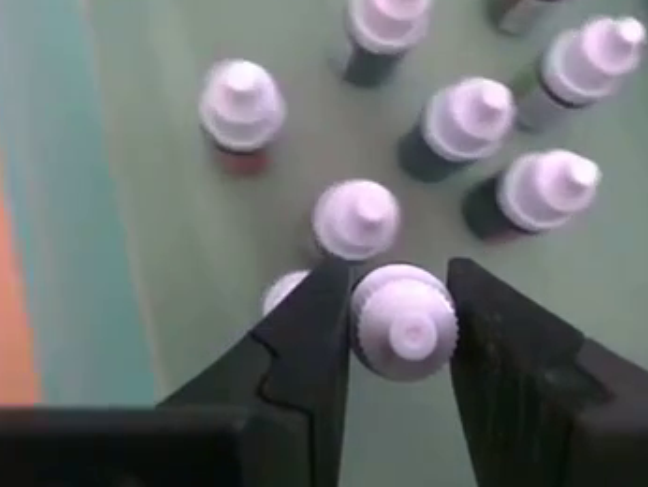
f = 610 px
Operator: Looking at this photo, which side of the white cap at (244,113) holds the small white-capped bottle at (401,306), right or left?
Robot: right
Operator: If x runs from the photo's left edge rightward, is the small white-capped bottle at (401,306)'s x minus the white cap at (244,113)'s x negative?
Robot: no
